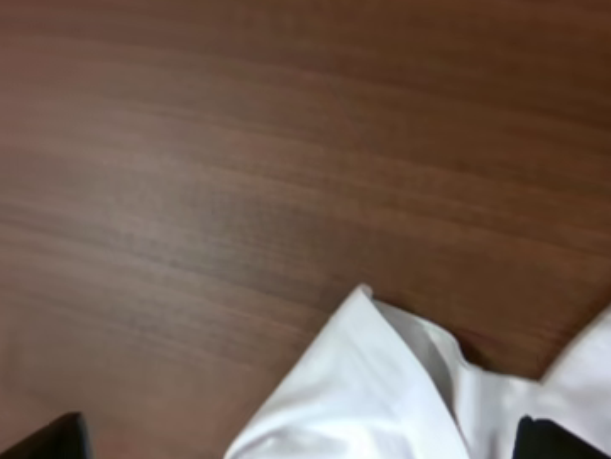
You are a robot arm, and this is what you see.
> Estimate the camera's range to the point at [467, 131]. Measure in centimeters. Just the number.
29.9
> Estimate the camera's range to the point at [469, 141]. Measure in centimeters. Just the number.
29.8
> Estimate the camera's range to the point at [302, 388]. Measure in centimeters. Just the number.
28.6
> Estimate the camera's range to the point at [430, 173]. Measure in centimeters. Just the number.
30.1
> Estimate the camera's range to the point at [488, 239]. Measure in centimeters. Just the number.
28.6
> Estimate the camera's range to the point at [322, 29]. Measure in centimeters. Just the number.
33.5
